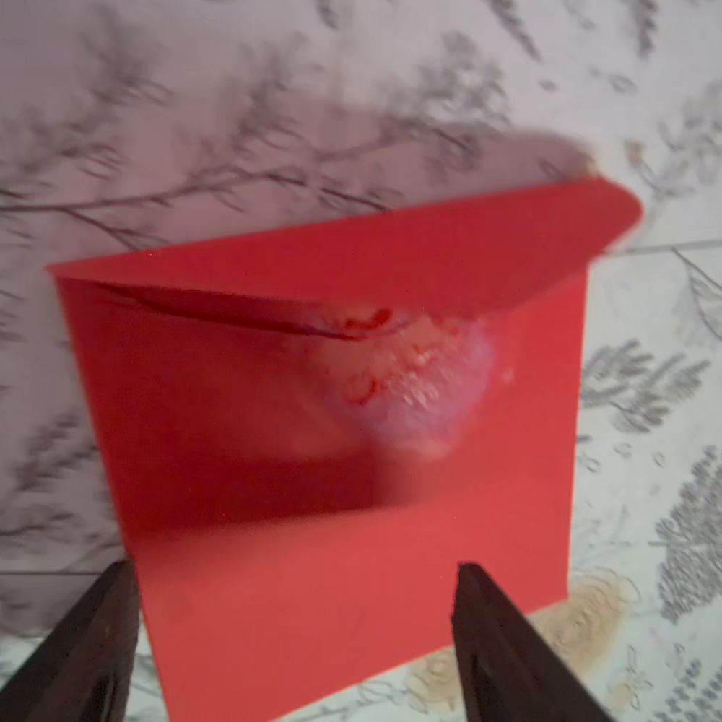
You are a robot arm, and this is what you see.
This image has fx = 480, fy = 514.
To face the red envelope @ (331, 377) head-on, the arm should shift in its camera frame up.
The forward offset of the red envelope @ (331, 377) from the gripper's fingertips along the gripper's pointing direction is 1.6 centimetres.
The left-right offset of the red envelope @ (331, 377) with respect to the end effector is 0.5 centimetres to the right.
